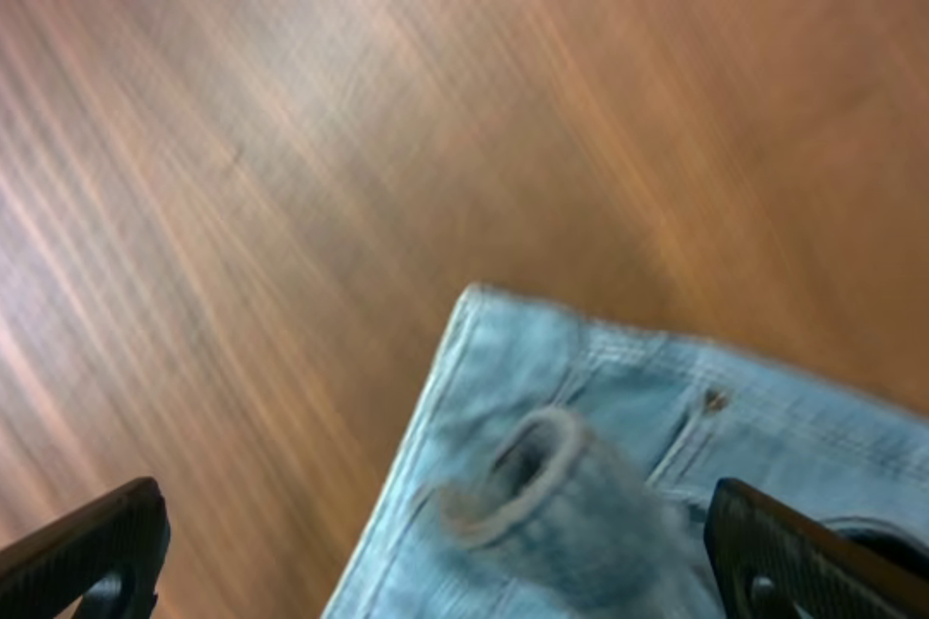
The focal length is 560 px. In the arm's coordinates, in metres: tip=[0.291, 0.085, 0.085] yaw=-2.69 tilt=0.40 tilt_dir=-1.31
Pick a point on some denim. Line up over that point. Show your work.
Denim: pixel (587, 420)
Where the gripper would land: (416, 388)
Gap right in the image: about 0.061 m
Gap up in the image: about -0.012 m
Image right, in the arm's axes = (cos(yaw), sin(yaw)) = (cos(-2.69), sin(-2.69)) = (-0.900, -0.436)
Image up, in the arm's axes = (-sin(yaw), cos(yaw)) = (0.436, -0.900)
Move = gap right * image right + gap up * image up = 0.061 * (-0.900, -0.436) + (-0.012) * (0.436, -0.900) = (-0.060, -0.016) m
New position = tip + move = (0.291, 0.085) + (-0.060, -0.016) = (0.231, 0.069) m
Length of the move = sqrt((-0.060)^2 + (-0.016)^2) = 0.062 m
Lined up already (within 0.02 m)? 0.062 >= 0.02, so no
